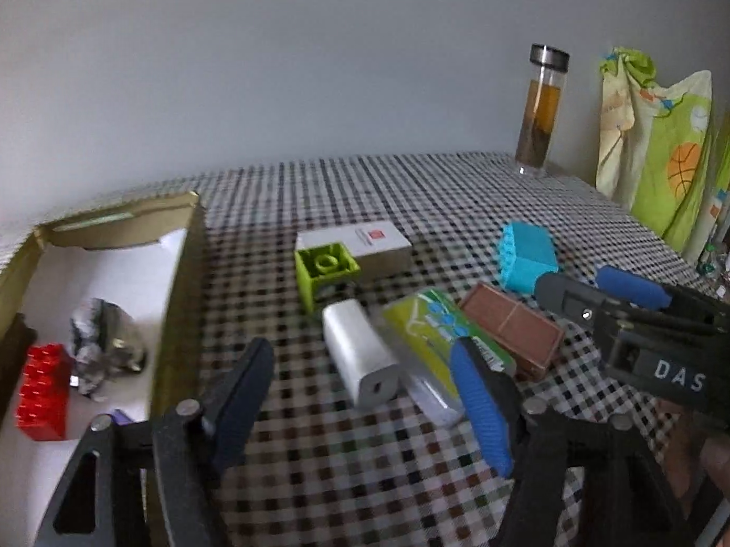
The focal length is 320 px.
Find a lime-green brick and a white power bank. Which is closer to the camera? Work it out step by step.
Lime-green brick: pixel (325, 269), depth ≈ 18.7 cm
White power bank: pixel (359, 353), depth ≈ 14.3 cm
Depths: 14.3 < 18.7
Closer to the camera: white power bank
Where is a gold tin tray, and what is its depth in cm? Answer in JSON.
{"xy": [175, 322], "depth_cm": 14.0}
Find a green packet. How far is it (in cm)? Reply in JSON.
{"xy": [435, 332], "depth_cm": 16.7}
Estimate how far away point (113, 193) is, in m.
0.357
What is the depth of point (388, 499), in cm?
11.6
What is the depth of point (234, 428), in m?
0.073
